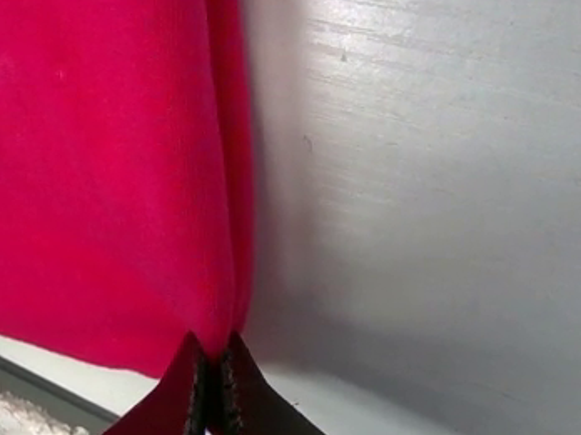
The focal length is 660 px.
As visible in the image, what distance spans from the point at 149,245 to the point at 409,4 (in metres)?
0.070

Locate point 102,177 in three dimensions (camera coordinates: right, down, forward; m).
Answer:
(-0.041, -0.009, 0.139)

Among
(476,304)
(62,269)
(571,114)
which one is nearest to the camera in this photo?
(571,114)

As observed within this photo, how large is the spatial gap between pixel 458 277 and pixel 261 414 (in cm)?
4.8

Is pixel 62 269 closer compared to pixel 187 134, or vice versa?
pixel 187 134

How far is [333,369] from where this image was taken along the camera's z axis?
0.147 metres

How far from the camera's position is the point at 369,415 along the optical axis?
0.149 metres

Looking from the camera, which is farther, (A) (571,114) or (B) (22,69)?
(B) (22,69)

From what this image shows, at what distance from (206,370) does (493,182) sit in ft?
0.208

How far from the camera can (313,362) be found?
5.88 inches

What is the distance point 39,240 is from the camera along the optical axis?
0.163m

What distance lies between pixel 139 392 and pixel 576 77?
0.458 feet

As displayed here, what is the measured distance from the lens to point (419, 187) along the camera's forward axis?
0.119 meters

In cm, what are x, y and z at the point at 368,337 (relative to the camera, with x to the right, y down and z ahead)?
(1.6, 2.5, 13.9)

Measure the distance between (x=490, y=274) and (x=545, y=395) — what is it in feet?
0.089

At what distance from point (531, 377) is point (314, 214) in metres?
0.051

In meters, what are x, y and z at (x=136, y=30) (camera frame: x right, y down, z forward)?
(-0.028, -0.034, 0.118)

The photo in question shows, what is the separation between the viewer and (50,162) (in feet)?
0.482

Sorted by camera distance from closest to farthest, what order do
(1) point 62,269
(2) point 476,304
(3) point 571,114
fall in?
(3) point 571,114 < (2) point 476,304 < (1) point 62,269

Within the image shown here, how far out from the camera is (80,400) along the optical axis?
20.6 centimetres

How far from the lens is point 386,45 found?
11.1cm

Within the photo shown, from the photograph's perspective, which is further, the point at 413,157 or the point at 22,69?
the point at 22,69

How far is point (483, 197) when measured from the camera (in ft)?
0.377
